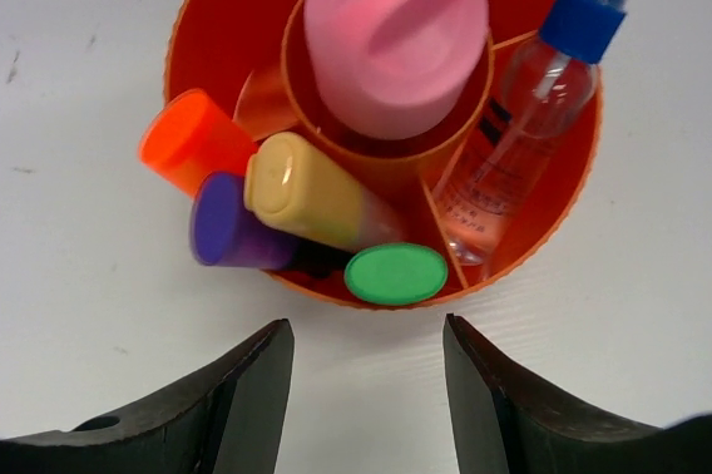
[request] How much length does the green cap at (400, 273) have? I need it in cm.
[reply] The actual length of the green cap at (400, 273) is close to 2.6 centimetres.
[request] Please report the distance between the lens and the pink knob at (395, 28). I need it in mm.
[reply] Along the camera's viewing axis, the pink knob at (395, 28) is 104 millimetres out.
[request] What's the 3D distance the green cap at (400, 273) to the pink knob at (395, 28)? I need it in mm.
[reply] The distance of the green cap at (400, 273) from the pink knob at (395, 28) is about 56 millimetres.
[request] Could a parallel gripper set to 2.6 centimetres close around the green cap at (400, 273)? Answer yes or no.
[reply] Yes
